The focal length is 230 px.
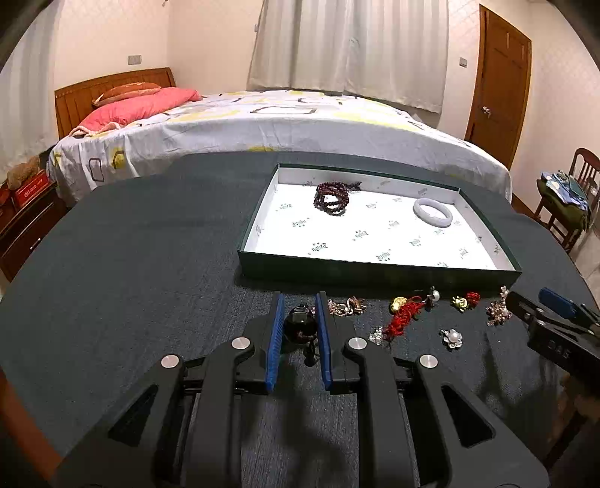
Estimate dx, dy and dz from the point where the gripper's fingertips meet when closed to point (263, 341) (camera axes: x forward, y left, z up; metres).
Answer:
(-0.052, 0.013, -0.001)

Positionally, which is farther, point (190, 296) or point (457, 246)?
point (457, 246)

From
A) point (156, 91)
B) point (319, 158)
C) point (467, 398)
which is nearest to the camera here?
point (467, 398)

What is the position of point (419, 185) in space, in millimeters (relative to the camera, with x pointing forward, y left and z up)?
(347, -202, 96)

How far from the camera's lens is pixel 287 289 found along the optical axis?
0.207 meters

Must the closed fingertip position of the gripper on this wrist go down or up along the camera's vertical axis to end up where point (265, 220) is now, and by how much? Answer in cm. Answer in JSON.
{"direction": "up", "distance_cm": 6.2}

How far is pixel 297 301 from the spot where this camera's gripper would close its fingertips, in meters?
0.069

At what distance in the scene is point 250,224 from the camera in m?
0.234

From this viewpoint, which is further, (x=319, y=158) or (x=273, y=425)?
(x=319, y=158)

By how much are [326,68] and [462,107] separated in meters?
1.316

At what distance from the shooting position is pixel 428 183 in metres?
0.344

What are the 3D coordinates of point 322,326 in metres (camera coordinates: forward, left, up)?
(0.087, -0.009, -0.033)

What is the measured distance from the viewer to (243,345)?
0.237 ft

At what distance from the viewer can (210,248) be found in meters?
0.243

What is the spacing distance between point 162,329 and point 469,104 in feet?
8.323

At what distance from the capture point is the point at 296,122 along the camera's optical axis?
0.550 meters

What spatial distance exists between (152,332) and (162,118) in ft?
2.945

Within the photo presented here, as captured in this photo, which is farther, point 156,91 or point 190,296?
point 156,91

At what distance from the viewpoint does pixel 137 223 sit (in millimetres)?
272

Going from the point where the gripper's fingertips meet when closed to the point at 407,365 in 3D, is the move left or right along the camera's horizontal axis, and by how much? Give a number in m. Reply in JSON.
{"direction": "right", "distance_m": 0.037}

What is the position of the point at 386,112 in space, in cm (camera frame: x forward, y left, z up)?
(93.2, -41.5, 62.5)

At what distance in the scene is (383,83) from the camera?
4.744ft

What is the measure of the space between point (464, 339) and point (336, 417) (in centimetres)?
13.8

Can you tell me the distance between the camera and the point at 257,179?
38.0 centimetres

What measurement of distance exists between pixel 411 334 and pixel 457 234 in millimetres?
200

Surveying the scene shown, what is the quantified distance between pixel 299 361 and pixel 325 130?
0.550m

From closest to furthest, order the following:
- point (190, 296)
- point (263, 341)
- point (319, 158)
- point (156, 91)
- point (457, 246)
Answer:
point (263, 341) → point (190, 296) → point (457, 246) → point (319, 158) → point (156, 91)
